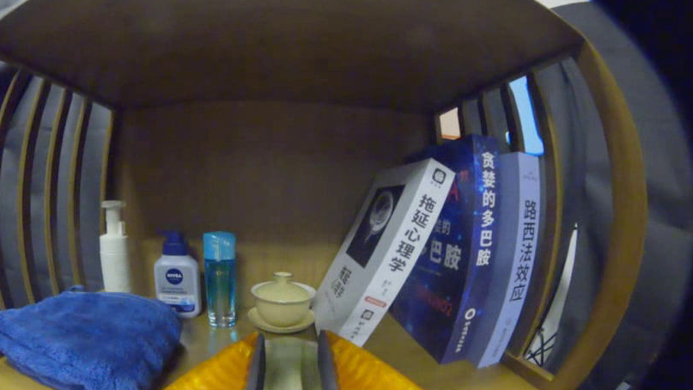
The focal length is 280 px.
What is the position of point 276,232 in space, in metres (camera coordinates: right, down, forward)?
(-0.104, 0.063, 0.403)

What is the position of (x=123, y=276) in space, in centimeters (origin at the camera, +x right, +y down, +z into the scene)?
(-29.9, 12.0, 27.7)

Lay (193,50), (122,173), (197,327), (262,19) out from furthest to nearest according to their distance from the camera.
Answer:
(122,173) → (197,327) → (193,50) → (262,19)

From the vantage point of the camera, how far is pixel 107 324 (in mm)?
155

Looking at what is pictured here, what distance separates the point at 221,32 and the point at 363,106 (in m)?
0.270

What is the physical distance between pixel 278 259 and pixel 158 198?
0.220m

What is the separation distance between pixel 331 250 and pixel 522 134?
12.69 inches

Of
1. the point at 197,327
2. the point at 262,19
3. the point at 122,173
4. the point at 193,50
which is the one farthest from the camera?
the point at 122,173

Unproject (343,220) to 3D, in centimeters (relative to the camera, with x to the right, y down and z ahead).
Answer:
(-0.5, 4.4, 42.6)

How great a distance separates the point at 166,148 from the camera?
0.370m

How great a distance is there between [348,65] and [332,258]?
31.0 centimetres

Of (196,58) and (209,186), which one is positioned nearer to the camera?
(196,58)

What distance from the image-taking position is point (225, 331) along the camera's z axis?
289mm

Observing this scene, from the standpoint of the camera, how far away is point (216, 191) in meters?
0.386

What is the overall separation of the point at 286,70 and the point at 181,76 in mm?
136

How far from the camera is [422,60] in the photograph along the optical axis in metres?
0.278

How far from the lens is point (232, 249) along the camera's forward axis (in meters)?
0.311

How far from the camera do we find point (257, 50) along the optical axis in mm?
256

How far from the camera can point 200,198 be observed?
0.379 meters

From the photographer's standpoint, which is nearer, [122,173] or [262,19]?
[262,19]

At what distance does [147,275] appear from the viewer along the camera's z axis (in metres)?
0.345

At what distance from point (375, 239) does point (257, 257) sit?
0.195 metres

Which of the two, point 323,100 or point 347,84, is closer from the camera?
point 347,84
